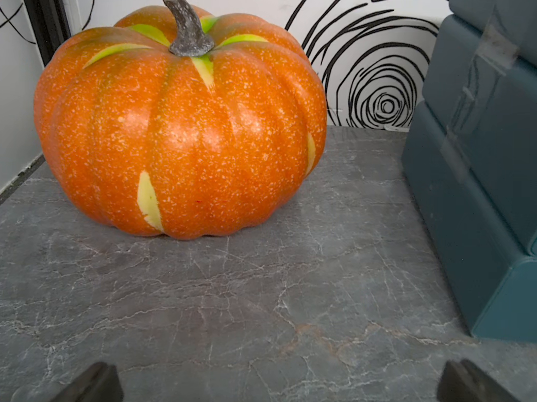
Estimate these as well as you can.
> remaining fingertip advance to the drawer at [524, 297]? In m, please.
about 0.092 m
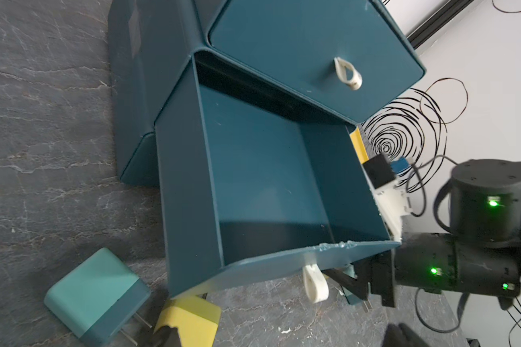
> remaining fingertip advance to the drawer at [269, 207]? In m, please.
about 0.145 m
